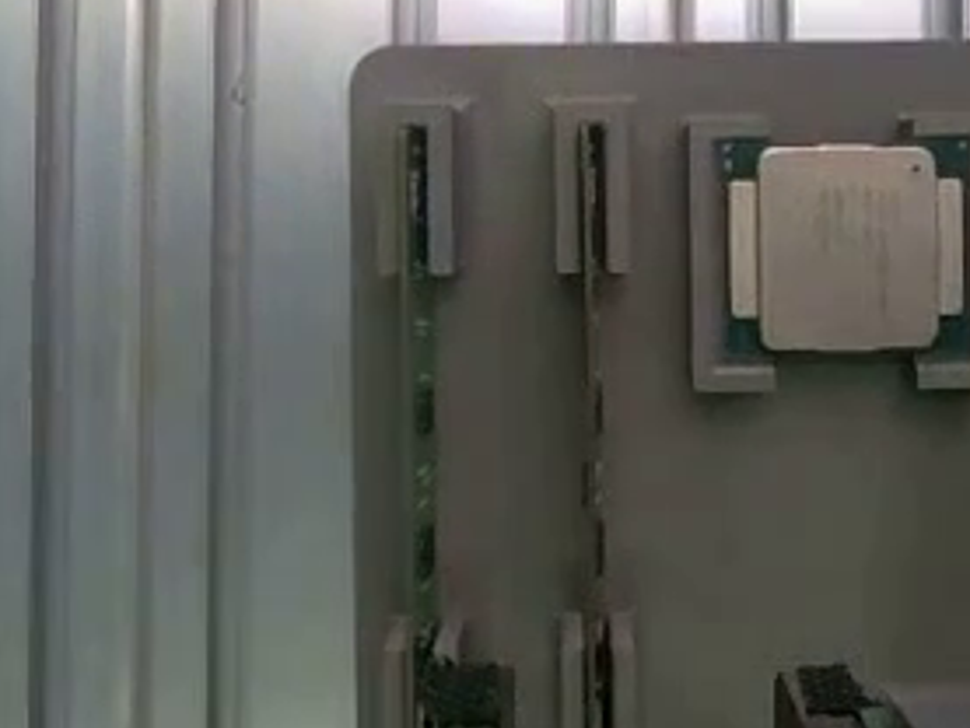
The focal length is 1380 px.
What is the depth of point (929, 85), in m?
0.304
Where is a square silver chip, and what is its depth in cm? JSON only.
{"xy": [849, 211], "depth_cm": 28.8}
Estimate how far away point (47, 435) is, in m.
0.306
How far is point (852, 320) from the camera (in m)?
0.288
